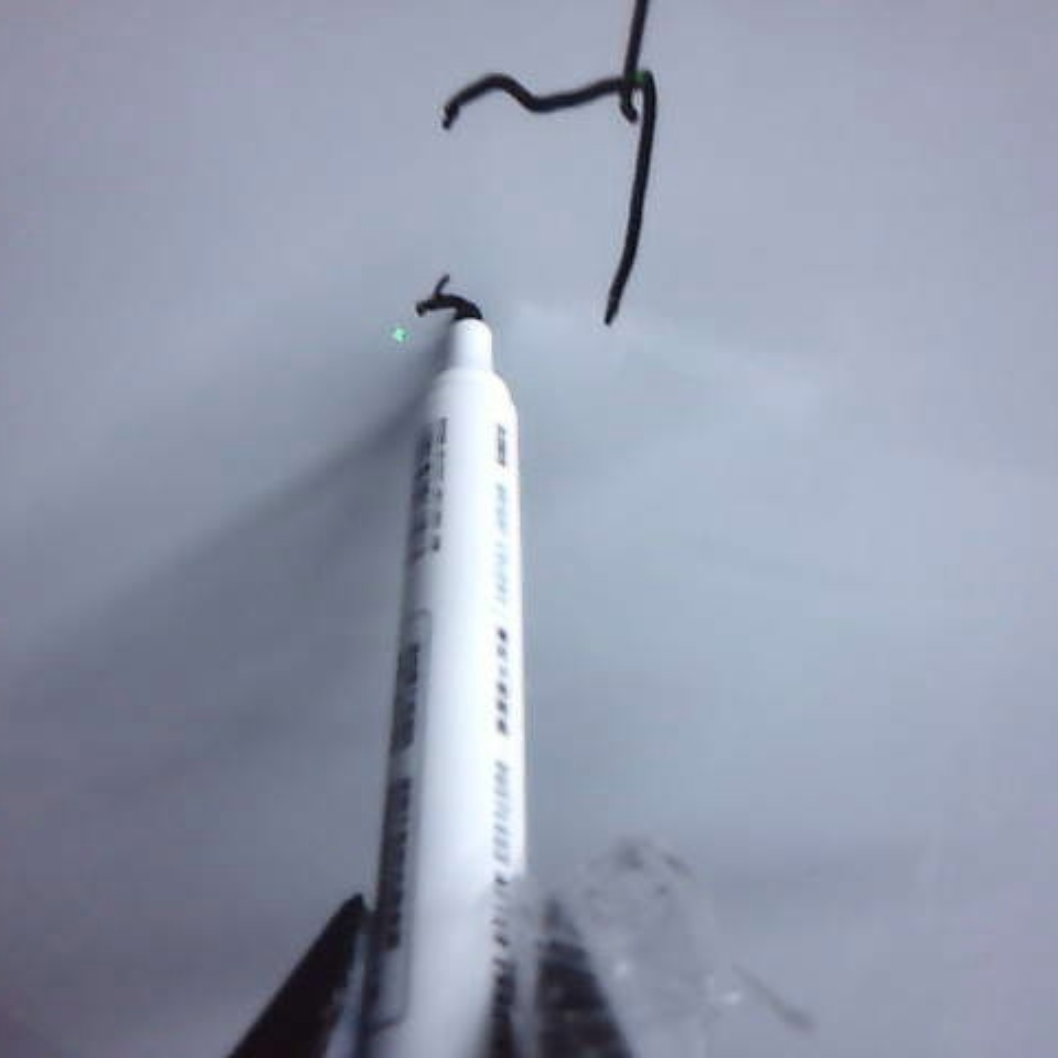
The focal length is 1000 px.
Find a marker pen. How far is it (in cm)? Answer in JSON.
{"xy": [455, 686], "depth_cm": 10.6}
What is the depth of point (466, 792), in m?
0.10
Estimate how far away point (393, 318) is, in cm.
16.7
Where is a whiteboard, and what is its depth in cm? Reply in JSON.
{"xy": [979, 620], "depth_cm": 15.1}
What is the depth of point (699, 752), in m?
0.18
